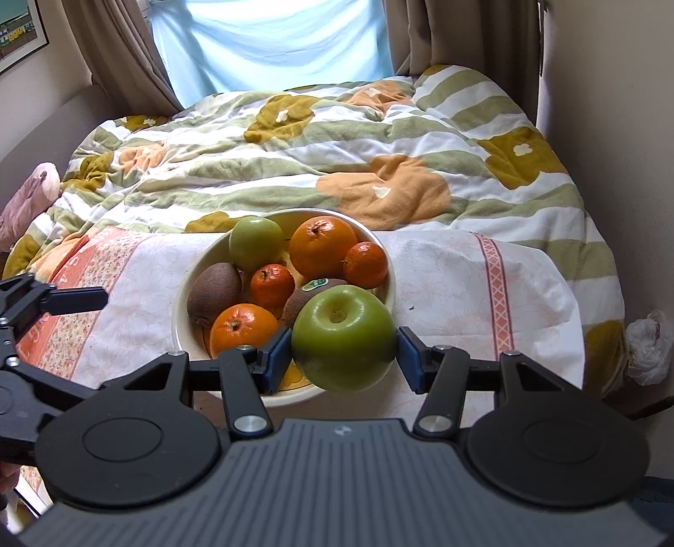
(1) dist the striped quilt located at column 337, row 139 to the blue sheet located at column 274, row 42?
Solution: I get 87.8 cm.
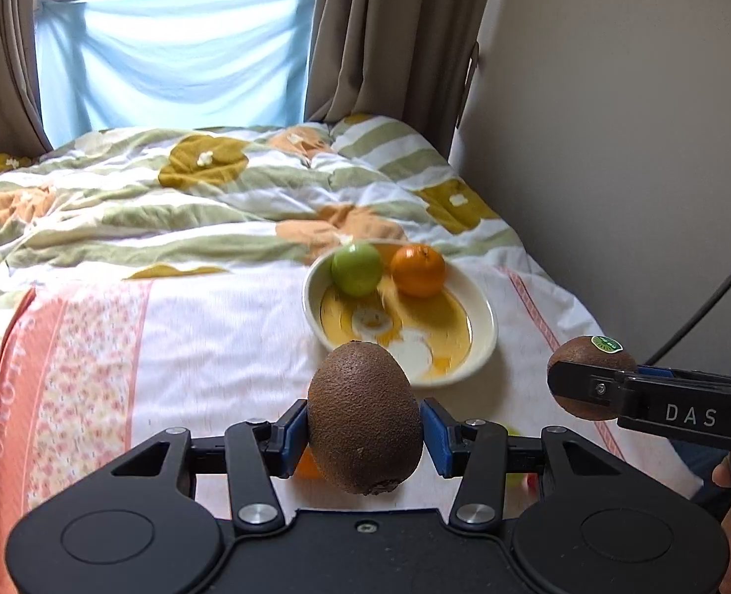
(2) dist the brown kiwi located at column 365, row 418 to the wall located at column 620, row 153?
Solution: I get 96.8 cm.
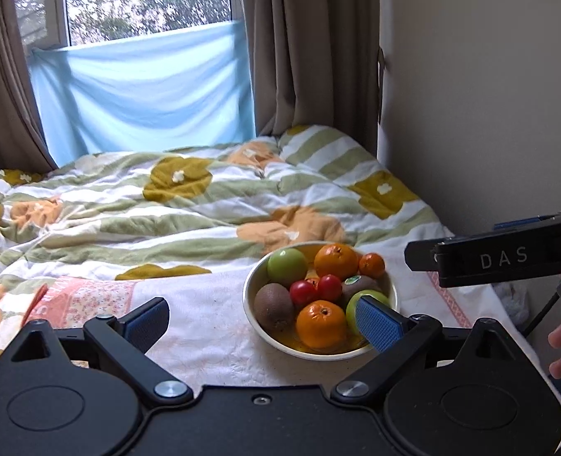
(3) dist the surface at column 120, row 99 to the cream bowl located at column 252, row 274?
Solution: I get 137.7 cm.
